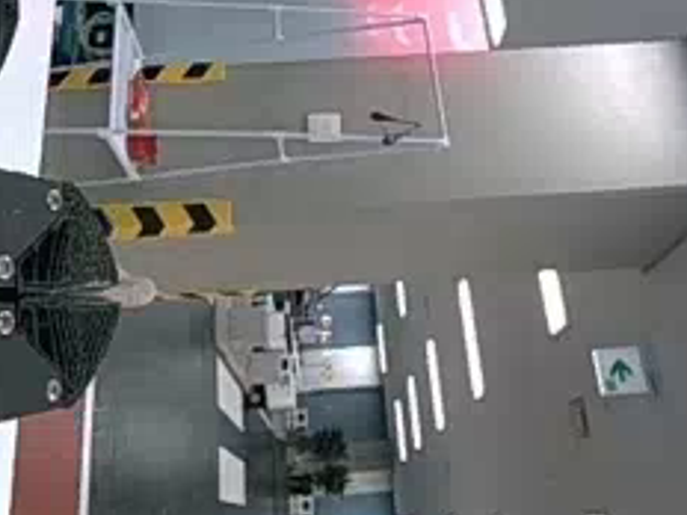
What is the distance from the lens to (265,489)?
33.461 ft

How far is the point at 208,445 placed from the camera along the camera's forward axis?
5.879 m

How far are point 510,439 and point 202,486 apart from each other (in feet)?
8.911

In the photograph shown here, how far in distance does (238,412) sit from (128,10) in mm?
6095

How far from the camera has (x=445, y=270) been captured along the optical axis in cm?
296.9

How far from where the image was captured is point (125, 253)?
2521 mm

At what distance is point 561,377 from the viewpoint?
14.070 ft

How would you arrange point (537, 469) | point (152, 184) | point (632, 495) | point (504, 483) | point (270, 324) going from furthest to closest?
point (270, 324) > point (504, 483) > point (537, 469) > point (632, 495) > point (152, 184)

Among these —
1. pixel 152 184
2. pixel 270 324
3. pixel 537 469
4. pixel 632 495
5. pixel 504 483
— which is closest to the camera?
pixel 152 184

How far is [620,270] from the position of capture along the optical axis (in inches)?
133.42

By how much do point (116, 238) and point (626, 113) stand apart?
6.515 feet

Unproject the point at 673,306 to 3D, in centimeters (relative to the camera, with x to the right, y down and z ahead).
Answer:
(148.4, 22.3, 289.8)

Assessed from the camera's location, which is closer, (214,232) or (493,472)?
(214,232)

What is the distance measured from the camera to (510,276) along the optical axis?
534.2 centimetres

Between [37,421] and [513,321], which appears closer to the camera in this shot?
[37,421]

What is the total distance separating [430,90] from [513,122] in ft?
1.130

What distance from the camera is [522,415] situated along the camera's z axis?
16.899 ft

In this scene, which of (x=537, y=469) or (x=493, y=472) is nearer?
(x=537, y=469)

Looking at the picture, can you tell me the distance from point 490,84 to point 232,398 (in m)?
5.955

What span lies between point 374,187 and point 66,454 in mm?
1746

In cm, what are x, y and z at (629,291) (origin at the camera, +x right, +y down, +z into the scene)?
(146.2, 17.8, 330.6)

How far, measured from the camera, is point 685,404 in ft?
9.317

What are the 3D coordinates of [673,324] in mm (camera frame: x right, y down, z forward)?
(1489, 304, 2902)
